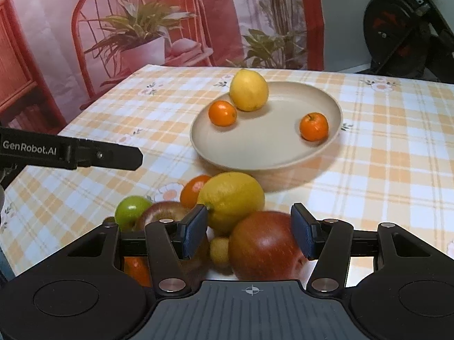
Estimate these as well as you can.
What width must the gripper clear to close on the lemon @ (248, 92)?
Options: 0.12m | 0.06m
0.06m
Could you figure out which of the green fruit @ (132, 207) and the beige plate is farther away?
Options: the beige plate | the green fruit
the beige plate
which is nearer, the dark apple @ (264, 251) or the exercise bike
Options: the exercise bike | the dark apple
the dark apple
